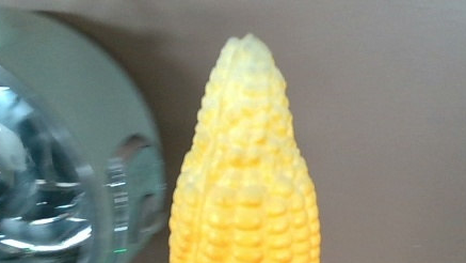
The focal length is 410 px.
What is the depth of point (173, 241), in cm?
10.6
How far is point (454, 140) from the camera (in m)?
0.37
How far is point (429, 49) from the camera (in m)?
0.34
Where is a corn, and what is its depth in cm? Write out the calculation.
Pixel: (244, 219)
Edges: (171, 231), (319, 231)
Size in pixels = 319 - 171 = 148 px
Real size ≈ 3.7 cm
Distance from the camera = focal length × real size / size in pixels = 410 × 3.7 / 148 = 10.2 cm
